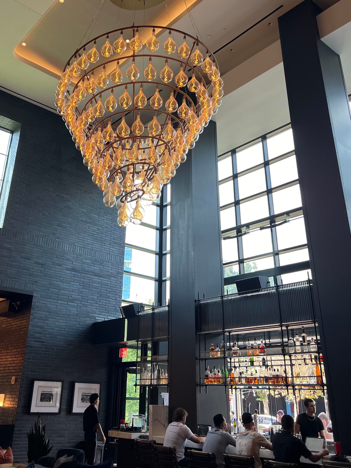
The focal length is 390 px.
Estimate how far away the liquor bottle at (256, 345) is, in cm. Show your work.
Edge pixels: (255, 337), (256, 355)
True span ≈ 26.2 cm
Span in pixels = √((256 - 255)² + (355 - 337)²) = 18 px
Distance = focal length · true span / span in pixels = 390 · 26.2 / 18 = 567.7 cm
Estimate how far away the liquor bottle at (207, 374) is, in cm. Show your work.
Edge pixels: (207, 366), (205, 383)
True span ≈ 27.8 cm
Span in pixels = √((207 - 205)² + (383 - 366)²) = 17 px
Distance = focal length · true span / span in pixels = 390 · 27.8 / 17 = 637.8 cm
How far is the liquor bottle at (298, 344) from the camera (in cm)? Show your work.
Edge pixels: (296, 334), (298, 352)
True span ≈ 23.9 cm
Span in pixels = √((298 - 296)² + (352 - 334)²) = 18 px
Distance = focal length · true span / span in pixels = 390 · 23.9 / 18 = 517.8 cm
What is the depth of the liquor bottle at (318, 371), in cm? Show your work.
Edge pixels: (316, 356), (318, 384)
True span ≈ 36.7 cm
Span in pixels = √((318 - 316)² + (384 - 356)²) = 28 px
Distance = focal length · true span / span in pixels = 390 · 36.7 / 28 = 511.2 cm
